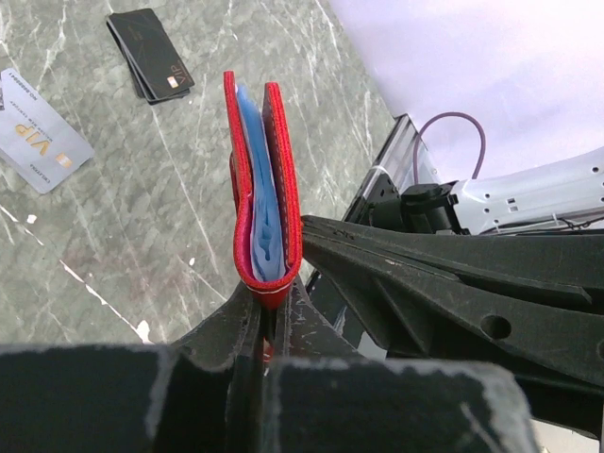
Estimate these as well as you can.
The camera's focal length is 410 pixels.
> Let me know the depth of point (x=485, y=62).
27.3 inches from the camera.
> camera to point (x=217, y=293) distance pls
Roughly 16.3 inches.
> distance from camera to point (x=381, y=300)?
Maybe 6.8 inches.
